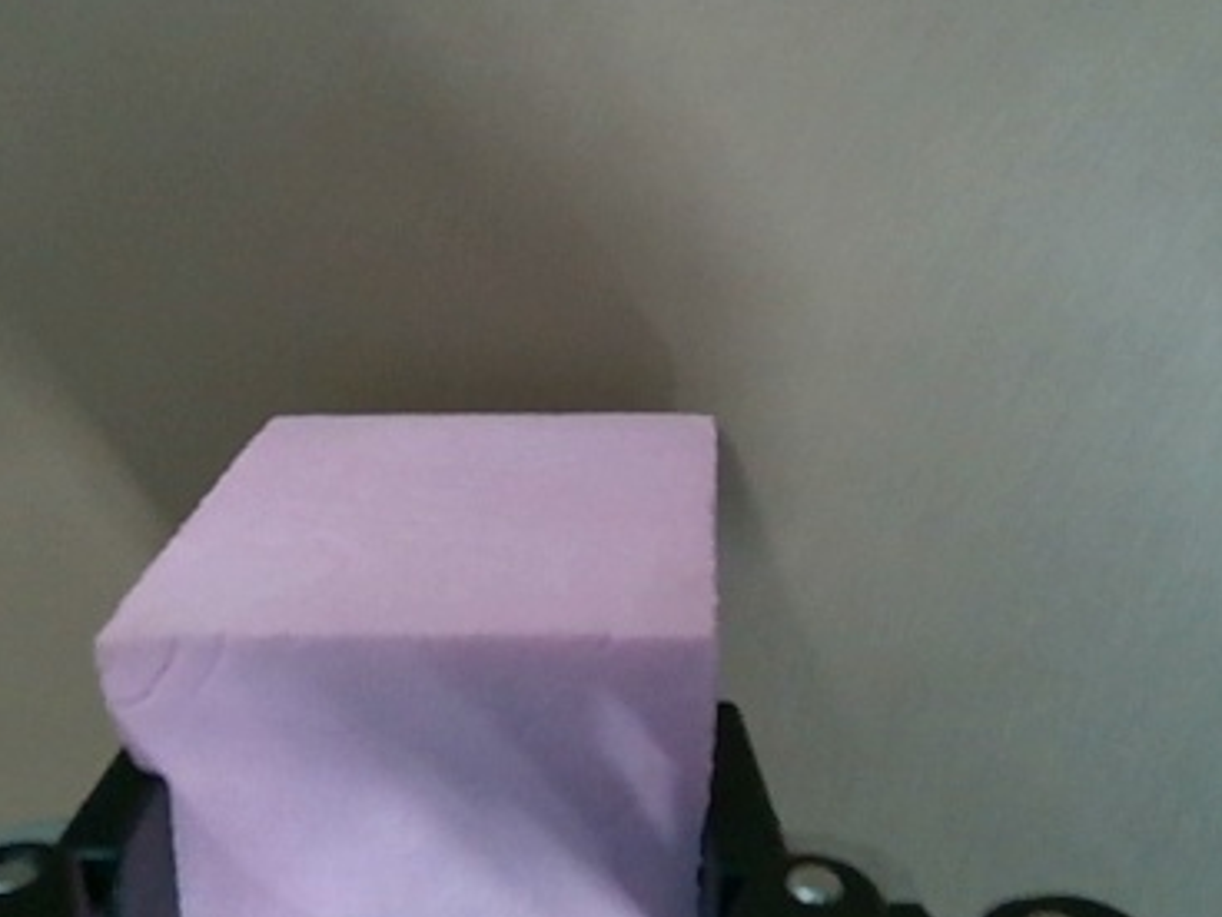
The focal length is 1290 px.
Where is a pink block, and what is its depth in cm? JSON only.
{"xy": [410, 669], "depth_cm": 12.2}
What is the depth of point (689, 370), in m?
0.183
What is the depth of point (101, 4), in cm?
18.5
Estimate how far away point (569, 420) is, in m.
0.174
